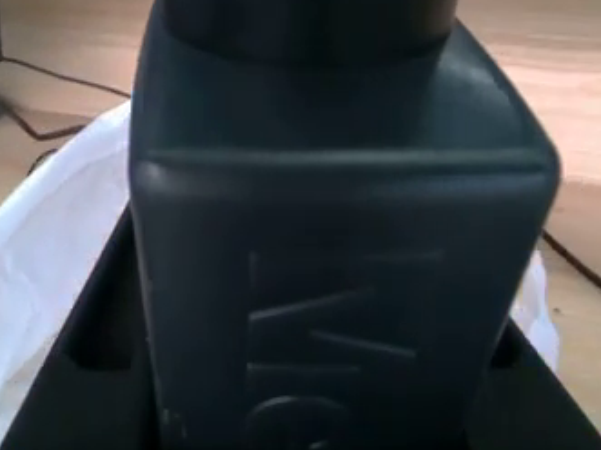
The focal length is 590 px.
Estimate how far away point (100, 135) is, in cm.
29.9
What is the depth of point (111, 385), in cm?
7.7
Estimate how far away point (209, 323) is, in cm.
5.9
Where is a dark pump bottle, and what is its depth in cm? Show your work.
Location: (344, 169)
Opposite edges: (131, 183), (556, 183)
Size in pixels = 556 - 131 = 425 px
Physical size ≈ 3.6 cm
Distance = focal length * physical size / size in pixels = 590 * 3.6 / 425 = 5.0 cm
